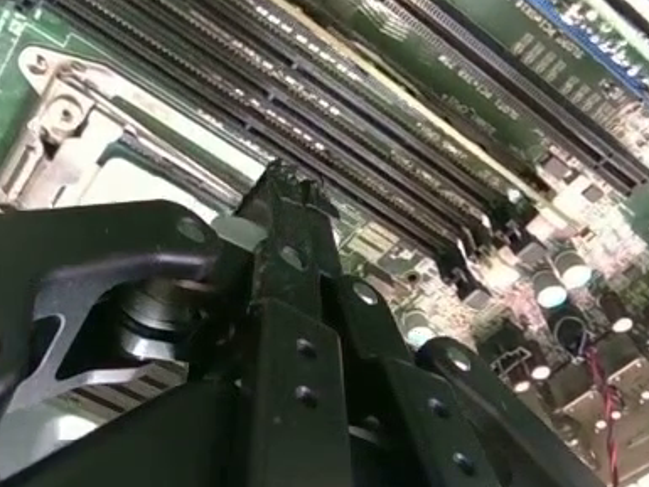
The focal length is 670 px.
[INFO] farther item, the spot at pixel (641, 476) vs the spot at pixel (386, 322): spot at pixel (641, 476)
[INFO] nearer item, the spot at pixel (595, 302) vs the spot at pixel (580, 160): spot at pixel (580, 160)
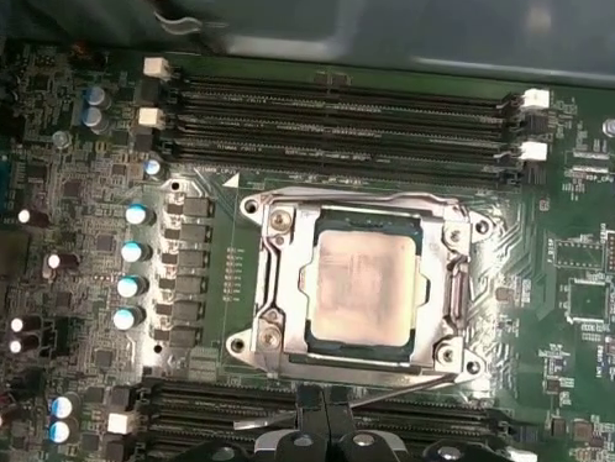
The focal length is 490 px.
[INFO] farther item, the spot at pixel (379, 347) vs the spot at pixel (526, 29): spot at pixel (379, 347)
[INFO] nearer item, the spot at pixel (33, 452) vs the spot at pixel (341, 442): spot at pixel (341, 442)
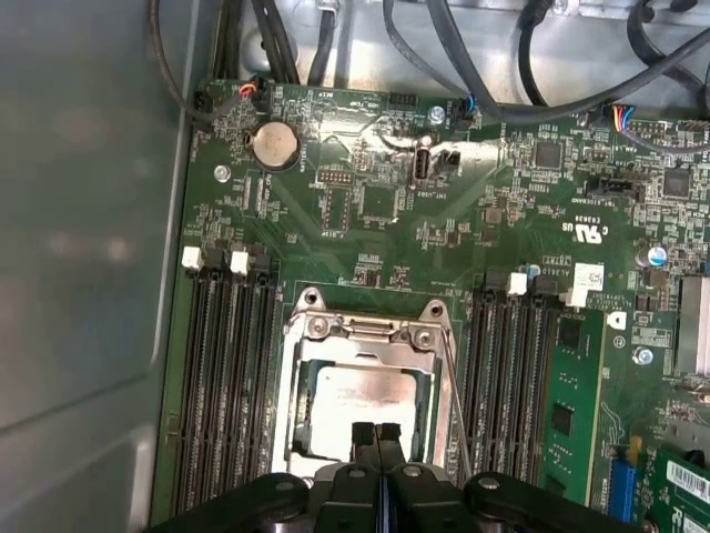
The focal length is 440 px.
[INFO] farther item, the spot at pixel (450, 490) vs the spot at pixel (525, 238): spot at pixel (525, 238)
